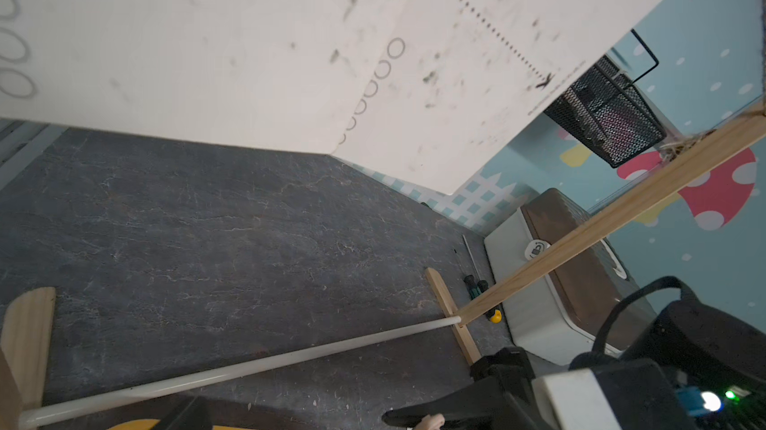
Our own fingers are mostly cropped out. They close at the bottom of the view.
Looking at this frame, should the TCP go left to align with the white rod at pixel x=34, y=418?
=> yep
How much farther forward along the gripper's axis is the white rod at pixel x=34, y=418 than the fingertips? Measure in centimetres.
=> About 9.4 cm along the axis.
